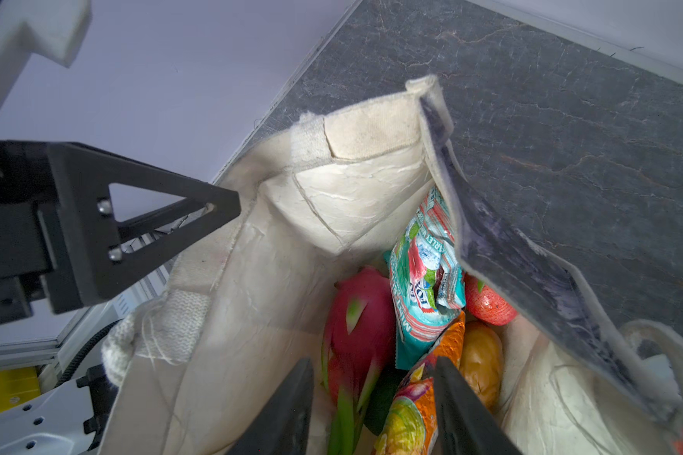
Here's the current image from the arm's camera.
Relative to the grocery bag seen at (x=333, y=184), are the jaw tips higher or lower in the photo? lower
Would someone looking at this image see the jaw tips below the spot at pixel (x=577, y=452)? no
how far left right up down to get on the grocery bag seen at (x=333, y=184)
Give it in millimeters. left: 25 mm and up: 27 mm
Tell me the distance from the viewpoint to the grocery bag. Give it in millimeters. 186 mm
